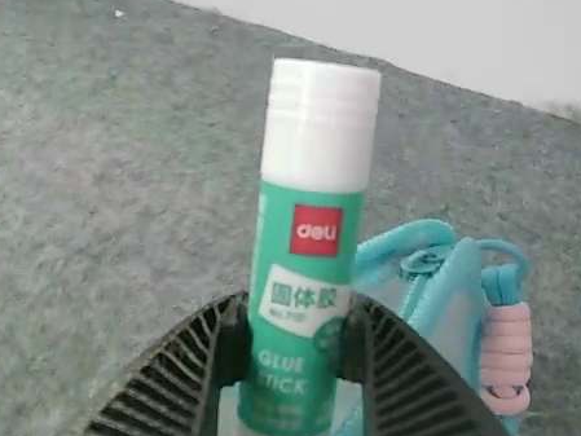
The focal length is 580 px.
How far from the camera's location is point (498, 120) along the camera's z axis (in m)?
0.531

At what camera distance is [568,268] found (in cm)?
41.2

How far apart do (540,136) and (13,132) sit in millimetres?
440

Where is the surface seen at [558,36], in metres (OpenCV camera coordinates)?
(0.238, -0.161, 0.500)

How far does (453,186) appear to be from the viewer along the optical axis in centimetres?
48.7

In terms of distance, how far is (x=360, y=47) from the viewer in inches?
24.49

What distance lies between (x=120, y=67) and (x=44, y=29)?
0.097 metres

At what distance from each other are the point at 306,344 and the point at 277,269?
0.017 metres

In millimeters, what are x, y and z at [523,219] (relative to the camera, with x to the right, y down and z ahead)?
(184, 1, 452)

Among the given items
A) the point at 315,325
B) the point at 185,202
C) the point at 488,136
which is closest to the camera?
the point at 315,325

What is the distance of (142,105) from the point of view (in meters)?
0.503

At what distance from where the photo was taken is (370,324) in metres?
0.122

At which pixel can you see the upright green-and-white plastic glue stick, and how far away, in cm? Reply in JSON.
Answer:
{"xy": [306, 309], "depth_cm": 12.3}

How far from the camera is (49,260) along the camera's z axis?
38.1 centimetres

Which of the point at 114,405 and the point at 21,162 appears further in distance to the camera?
the point at 21,162

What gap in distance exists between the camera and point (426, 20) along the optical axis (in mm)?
557

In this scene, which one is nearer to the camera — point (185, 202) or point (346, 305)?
point (346, 305)

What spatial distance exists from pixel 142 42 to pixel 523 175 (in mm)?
375
